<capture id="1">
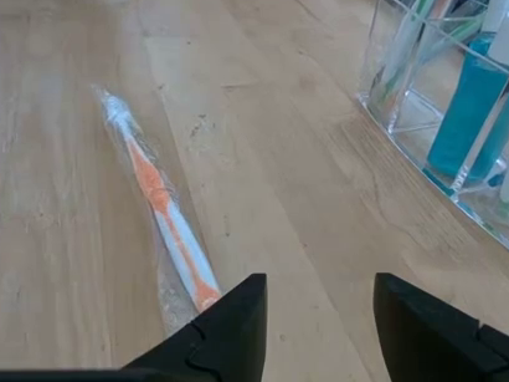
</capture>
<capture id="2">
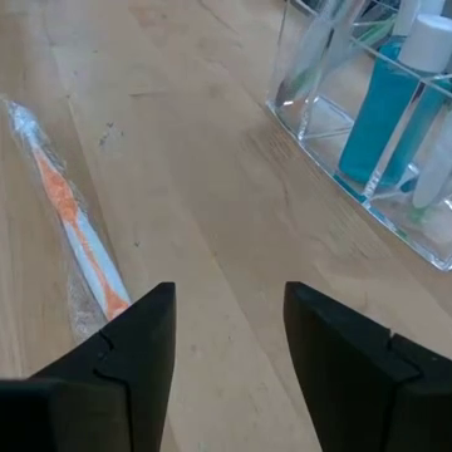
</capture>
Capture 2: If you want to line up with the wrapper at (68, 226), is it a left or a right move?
left
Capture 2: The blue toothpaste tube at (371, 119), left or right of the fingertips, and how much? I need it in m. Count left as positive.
-0.091
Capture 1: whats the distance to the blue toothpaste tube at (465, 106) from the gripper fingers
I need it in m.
0.169
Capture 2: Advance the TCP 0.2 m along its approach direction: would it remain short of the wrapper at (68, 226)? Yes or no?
No.
